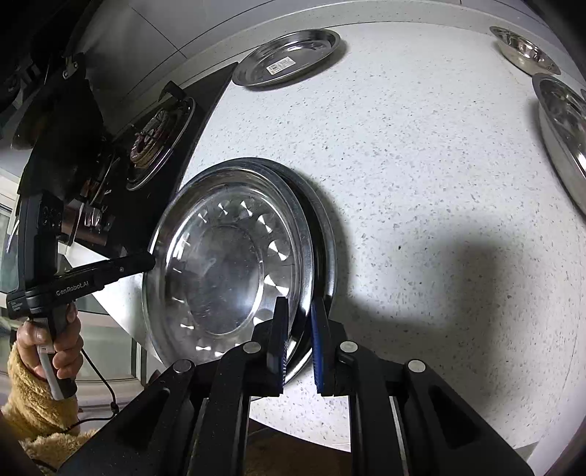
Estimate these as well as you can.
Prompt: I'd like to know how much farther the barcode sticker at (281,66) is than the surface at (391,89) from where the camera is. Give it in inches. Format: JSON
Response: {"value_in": 3.2}

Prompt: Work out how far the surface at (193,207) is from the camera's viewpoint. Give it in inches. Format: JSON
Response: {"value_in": 8.0}

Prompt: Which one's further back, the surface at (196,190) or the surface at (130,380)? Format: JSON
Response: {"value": "surface at (130,380)"}

